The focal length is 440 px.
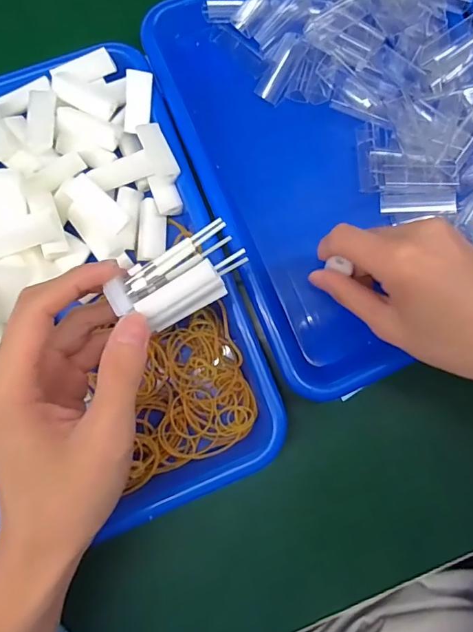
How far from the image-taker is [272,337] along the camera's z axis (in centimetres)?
30.5

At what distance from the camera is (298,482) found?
351 mm

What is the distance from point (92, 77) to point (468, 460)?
40.0 centimetres

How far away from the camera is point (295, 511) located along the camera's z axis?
34.5 cm

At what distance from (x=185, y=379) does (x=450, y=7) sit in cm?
34.9

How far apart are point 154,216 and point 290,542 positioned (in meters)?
0.251

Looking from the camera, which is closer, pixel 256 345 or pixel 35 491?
pixel 35 491

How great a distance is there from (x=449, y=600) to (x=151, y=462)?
0.308 meters

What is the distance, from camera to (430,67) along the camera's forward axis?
0.294 meters

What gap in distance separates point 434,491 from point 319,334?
0.142 meters

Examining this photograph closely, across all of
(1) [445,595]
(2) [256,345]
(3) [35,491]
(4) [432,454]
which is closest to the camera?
(3) [35,491]

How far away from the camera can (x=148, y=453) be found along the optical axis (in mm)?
323

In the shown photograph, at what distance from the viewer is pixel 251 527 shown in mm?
336

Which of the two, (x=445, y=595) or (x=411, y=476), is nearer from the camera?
(x=411, y=476)

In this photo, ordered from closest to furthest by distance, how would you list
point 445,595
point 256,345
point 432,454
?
point 256,345, point 432,454, point 445,595

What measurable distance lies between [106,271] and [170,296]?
3.5cm

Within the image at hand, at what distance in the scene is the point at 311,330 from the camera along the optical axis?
0.328m

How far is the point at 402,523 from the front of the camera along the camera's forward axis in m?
0.338

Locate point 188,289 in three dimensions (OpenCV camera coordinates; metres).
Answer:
(-0.024, -0.016, 0.242)

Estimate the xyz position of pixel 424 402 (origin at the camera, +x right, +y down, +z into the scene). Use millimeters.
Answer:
(147, 65, 343)

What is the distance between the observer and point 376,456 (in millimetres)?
351

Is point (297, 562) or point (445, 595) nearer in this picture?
point (297, 562)

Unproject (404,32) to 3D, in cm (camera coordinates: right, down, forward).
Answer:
(13.3, -22.3, 30.8)
